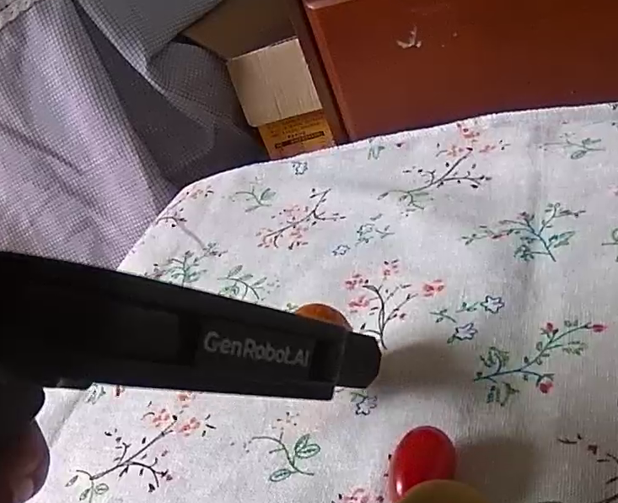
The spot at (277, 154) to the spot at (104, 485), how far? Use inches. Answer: 16.8
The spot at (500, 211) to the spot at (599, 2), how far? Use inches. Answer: 5.4
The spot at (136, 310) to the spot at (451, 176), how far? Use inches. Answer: 10.3
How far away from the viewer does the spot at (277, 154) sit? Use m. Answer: 0.627
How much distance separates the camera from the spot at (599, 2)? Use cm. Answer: 30.3
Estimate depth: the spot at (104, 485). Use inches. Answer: 9.9
